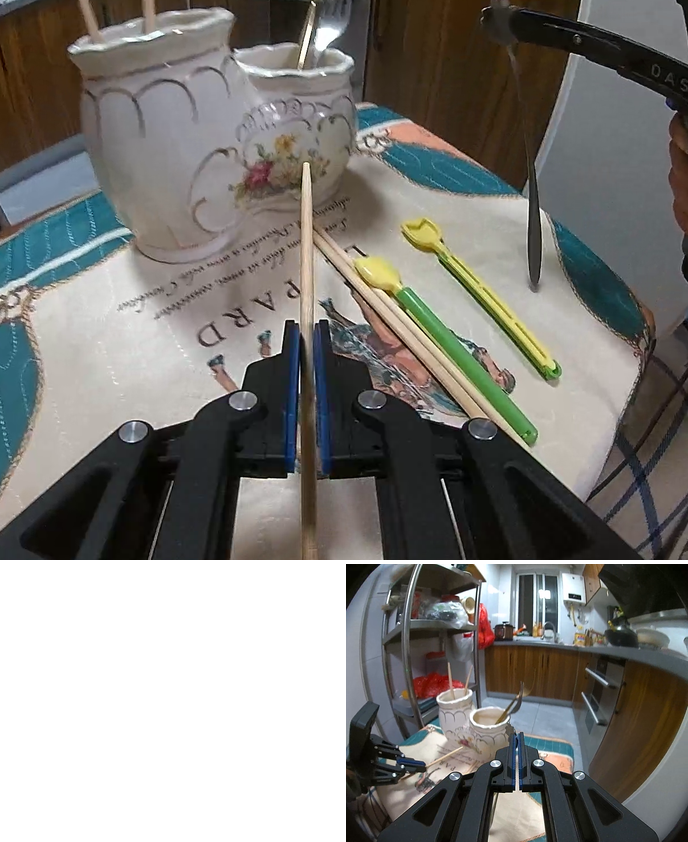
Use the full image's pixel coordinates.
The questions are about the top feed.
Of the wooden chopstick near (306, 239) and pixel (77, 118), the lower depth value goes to the wooden chopstick near (306, 239).
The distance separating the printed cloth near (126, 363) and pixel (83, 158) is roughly 151.1 centimeters.
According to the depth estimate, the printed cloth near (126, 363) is 14.6 centimeters from the camera.
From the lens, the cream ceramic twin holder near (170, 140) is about 13.0 centimeters away.
